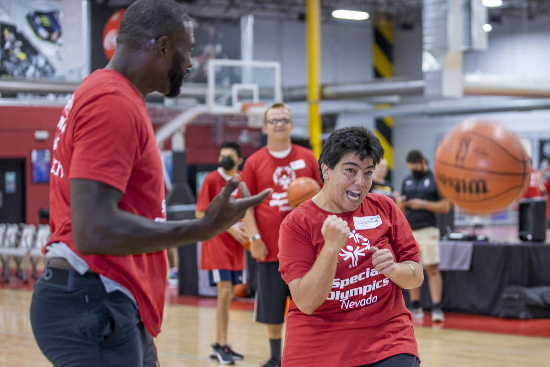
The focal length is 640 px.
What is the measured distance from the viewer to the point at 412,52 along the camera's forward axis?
73.7 feet

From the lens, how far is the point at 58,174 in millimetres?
1507

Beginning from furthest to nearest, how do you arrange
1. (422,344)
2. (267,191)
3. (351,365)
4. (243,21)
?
(243,21), (422,344), (351,365), (267,191)

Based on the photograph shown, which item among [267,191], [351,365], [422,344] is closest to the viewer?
[267,191]

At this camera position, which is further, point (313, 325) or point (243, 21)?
point (243, 21)

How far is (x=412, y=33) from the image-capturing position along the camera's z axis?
74.4ft

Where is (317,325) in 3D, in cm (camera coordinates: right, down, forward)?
(15, 49, 220)

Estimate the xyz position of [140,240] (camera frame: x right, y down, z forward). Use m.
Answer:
(-0.29, 0.12, 1.37)

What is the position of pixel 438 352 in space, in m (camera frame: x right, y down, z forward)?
(1.32, 1.36, 5.13)

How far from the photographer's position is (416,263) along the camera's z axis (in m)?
2.33

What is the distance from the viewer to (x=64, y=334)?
1.47 meters

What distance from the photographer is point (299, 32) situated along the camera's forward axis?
21.3m

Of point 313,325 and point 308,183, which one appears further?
point 308,183

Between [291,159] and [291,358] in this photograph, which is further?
[291,159]

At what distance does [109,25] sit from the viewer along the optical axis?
12320 millimetres

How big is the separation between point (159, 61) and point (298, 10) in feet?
66.4

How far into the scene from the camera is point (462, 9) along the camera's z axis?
539cm

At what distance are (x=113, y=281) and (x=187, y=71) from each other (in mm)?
579

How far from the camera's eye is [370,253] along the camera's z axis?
2.23m

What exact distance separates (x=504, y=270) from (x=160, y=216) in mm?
5757

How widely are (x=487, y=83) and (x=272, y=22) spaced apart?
1374 centimetres

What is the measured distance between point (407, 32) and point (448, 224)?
607 inches

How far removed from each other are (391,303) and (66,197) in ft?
4.15
